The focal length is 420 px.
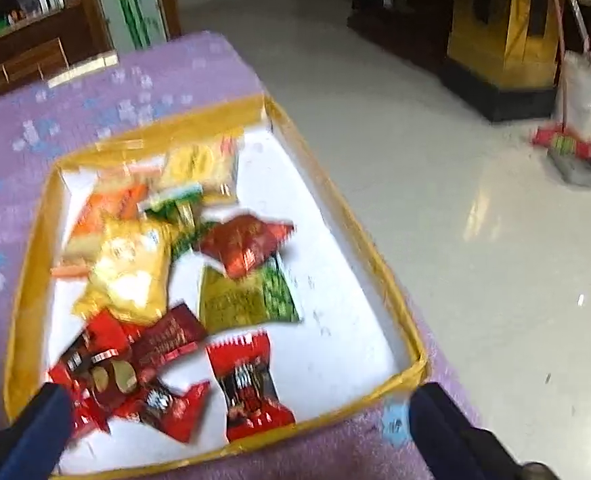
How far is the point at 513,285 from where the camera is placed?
1225 mm

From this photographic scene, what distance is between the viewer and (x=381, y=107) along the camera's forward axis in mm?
2045

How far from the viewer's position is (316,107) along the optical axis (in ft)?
6.797

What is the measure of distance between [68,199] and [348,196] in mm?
1282

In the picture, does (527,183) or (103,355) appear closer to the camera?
(103,355)

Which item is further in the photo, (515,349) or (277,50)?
(277,50)

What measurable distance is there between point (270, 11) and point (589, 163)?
310.7cm

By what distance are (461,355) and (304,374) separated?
0.990m

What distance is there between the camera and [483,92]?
1.889m

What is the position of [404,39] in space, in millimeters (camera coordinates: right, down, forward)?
(784, -1380, 2581)

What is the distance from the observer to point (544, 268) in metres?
1.262

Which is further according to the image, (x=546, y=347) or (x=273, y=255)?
(x=546, y=347)

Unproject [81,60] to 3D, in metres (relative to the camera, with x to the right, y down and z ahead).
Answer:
(-0.682, -0.608, 1.151)

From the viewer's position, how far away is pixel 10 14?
3.330ft

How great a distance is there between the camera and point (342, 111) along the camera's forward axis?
2027mm

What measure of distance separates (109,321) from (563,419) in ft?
3.822

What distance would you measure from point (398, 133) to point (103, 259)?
1.798 metres

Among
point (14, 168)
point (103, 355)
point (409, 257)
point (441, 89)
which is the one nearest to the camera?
point (103, 355)

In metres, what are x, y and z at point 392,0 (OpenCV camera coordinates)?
(0.820, -1.900, 2.865)

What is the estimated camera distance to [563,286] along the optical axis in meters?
1.203

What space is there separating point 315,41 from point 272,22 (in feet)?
2.295

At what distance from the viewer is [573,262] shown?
4.165ft

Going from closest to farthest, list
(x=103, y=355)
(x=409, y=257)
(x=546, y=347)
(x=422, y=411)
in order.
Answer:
(x=422, y=411)
(x=103, y=355)
(x=546, y=347)
(x=409, y=257)
